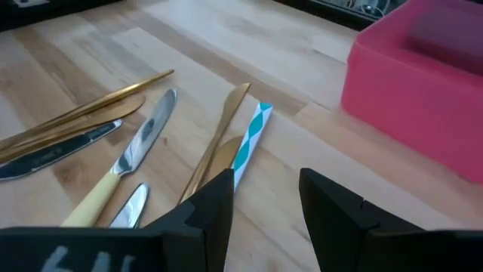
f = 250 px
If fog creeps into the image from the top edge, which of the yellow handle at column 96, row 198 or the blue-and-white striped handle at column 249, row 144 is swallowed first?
The blue-and-white striped handle

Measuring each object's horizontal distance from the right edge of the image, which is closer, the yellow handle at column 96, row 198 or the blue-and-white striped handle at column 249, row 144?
The blue-and-white striped handle

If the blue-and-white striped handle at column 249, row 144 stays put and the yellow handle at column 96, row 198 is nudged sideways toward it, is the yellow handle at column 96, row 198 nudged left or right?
Right

